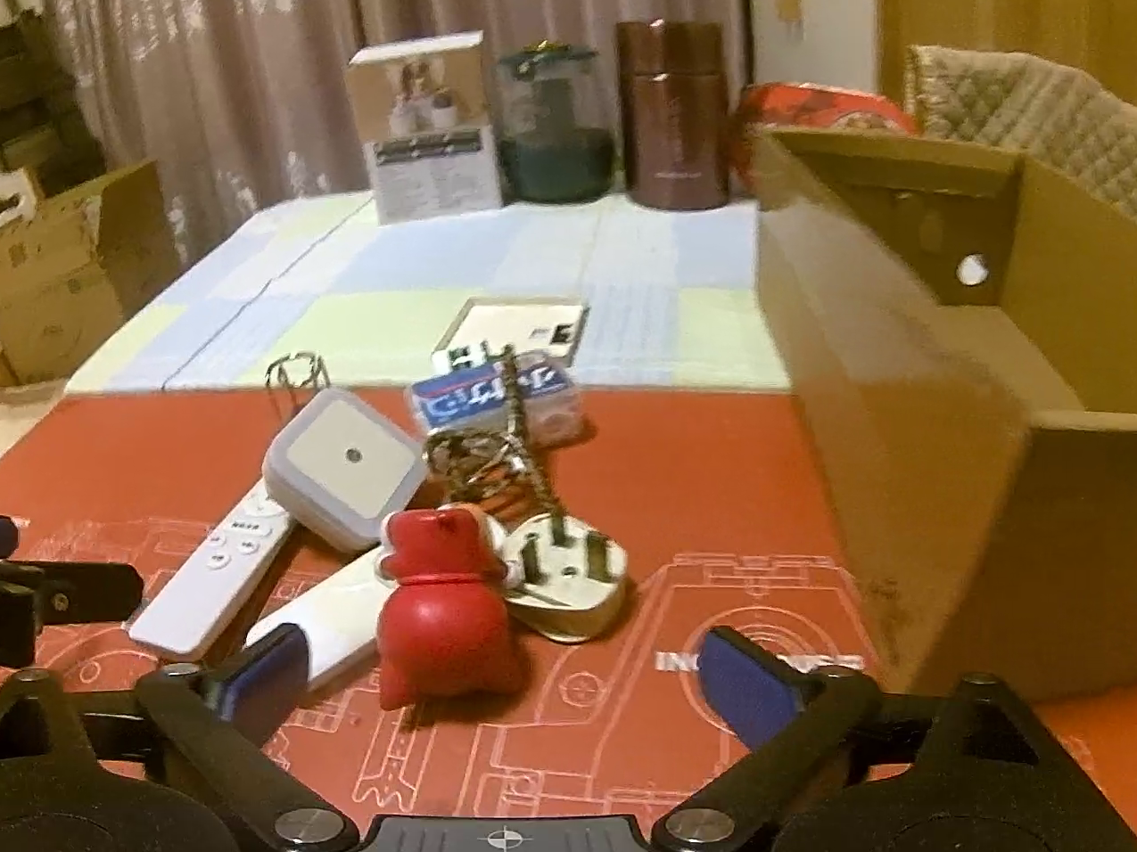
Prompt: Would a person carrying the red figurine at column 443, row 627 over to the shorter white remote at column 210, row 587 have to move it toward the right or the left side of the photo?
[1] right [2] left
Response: 2

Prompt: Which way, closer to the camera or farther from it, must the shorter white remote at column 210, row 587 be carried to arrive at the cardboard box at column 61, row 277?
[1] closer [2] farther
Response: 2

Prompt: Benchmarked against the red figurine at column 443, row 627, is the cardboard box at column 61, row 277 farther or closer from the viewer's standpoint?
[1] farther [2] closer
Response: 1

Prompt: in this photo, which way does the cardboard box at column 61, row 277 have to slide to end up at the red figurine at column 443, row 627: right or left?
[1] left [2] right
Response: 2

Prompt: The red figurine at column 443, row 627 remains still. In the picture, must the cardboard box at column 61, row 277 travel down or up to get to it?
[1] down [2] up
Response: 1

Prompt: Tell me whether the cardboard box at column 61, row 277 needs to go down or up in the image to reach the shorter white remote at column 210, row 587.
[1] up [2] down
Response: 2

